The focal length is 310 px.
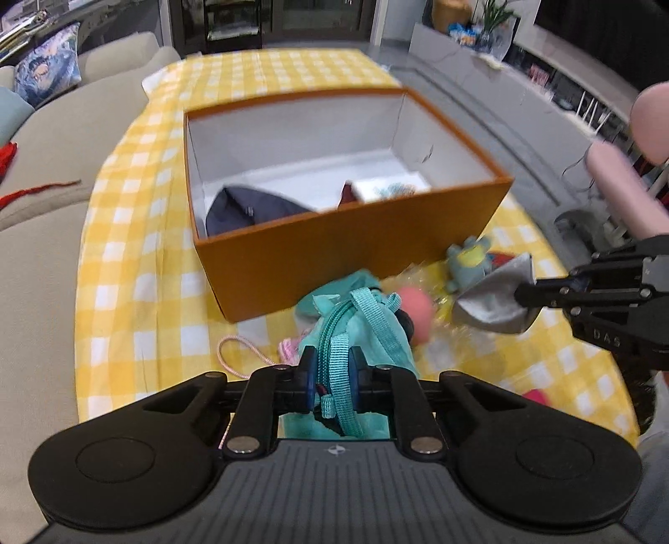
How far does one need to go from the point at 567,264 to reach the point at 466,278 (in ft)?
2.600

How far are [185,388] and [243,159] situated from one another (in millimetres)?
351

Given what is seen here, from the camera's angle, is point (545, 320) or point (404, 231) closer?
point (404, 231)

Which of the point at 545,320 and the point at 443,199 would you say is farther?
the point at 545,320

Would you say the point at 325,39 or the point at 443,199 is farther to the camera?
the point at 325,39

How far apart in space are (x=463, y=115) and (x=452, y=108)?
8.5 centimetres

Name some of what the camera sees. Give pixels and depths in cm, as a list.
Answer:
- teal pouch [356,327]: 16.3 cm

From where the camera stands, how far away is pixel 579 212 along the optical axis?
97.3 centimetres

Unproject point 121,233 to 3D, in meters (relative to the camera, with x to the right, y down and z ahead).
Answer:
(-0.266, -0.057, 0.317)

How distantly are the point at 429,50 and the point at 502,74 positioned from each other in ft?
2.605

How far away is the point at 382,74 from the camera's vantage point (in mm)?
664

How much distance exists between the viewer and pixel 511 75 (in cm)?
131.5

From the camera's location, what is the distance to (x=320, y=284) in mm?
282

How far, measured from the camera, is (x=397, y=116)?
0.401 meters

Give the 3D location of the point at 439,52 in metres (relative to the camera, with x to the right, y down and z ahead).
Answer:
(0.760, -1.679, 1.766)

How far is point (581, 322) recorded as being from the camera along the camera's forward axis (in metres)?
0.138

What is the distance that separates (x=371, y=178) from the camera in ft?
1.351

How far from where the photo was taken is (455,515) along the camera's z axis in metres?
0.039
